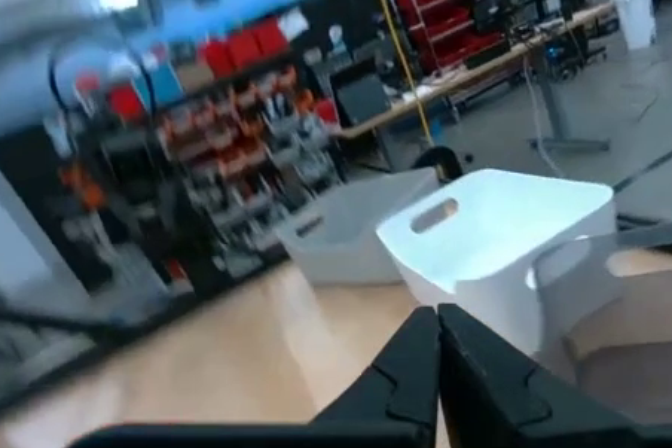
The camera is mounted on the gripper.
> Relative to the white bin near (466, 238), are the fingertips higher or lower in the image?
Lower
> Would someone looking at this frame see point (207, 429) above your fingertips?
No
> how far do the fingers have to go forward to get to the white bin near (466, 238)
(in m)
0.386 meters
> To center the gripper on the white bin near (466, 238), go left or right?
Right
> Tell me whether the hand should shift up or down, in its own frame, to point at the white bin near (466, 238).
Down
